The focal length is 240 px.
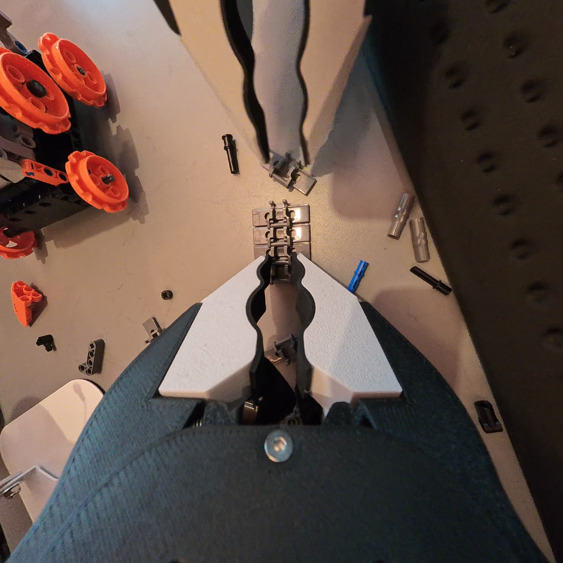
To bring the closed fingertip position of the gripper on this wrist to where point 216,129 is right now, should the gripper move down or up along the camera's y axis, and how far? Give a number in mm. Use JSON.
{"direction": "up", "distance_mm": 90}

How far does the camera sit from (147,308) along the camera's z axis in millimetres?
191

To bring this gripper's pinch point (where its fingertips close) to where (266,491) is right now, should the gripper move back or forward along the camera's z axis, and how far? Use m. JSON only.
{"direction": "back", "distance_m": 0.109}

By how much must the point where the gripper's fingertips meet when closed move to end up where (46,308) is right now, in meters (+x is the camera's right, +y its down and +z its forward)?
(-0.218, 0.041, 0.068)

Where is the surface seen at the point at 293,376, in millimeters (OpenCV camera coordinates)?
(8, 66, 163)

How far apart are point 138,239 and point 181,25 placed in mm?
141

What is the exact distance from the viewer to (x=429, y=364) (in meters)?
0.07

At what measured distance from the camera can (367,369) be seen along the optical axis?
69 millimetres

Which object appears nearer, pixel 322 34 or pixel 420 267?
pixel 322 34

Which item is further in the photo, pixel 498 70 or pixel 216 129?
pixel 216 129

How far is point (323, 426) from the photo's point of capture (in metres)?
0.05

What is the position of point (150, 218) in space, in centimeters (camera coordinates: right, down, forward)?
(-10.2, -4.9, 18.4)

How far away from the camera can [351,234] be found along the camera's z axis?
0.15 metres

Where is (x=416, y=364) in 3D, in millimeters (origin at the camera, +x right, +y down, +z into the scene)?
(40, 25, 70)

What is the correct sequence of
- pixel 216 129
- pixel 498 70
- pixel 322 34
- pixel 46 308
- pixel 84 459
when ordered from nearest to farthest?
1. pixel 84 459
2. pixel 322 34
3. pixel 498 70
4. pixel 216 129
5. pixel 46 308

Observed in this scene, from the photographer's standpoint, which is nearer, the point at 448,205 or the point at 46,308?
the point at 448,205

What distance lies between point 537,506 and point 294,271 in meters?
0.19

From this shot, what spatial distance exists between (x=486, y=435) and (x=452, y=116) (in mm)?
173

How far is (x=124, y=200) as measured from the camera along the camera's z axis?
0.17 metres

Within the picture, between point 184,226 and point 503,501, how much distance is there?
7.63 inches

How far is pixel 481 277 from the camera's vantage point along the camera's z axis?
119mm

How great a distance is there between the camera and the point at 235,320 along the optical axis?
8.6 cm

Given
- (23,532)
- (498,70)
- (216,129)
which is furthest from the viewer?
(23,532)

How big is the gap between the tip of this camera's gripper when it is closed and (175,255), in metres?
0.09

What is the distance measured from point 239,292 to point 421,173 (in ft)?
0.38

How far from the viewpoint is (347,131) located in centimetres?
14.3

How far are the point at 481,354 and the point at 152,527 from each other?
15.9 cm
